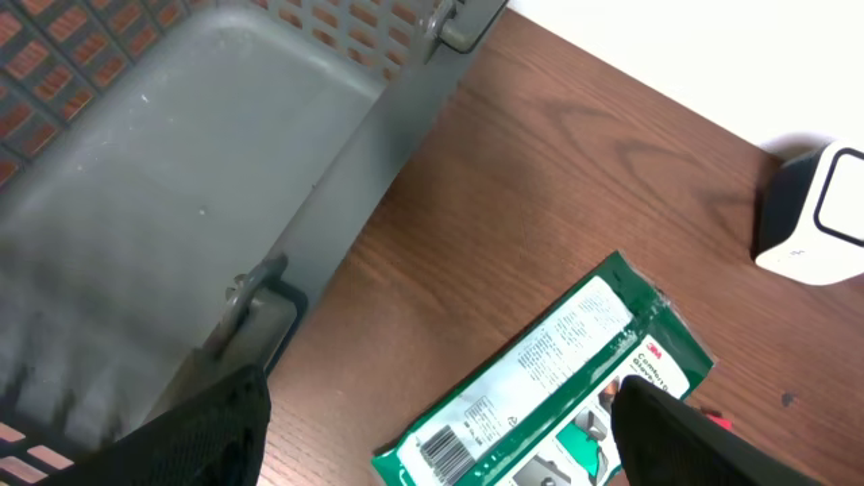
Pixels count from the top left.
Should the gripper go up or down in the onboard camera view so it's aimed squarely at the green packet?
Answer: down
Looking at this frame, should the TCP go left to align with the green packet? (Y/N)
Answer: N.
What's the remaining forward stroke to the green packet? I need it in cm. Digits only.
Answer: 18.2
